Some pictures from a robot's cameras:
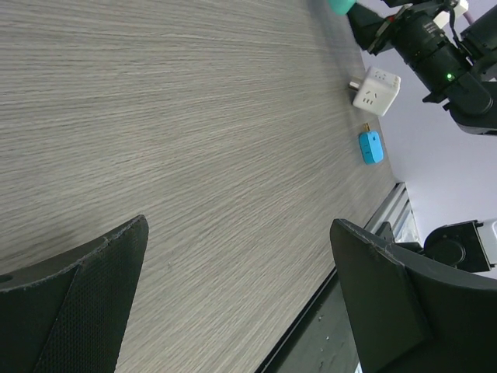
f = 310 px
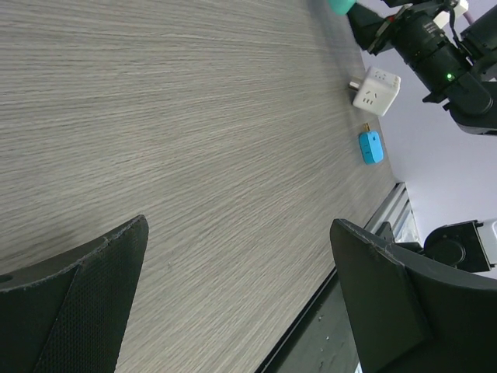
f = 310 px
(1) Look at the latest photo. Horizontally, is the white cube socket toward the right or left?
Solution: Right
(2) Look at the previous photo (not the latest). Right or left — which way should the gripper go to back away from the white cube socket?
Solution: Left
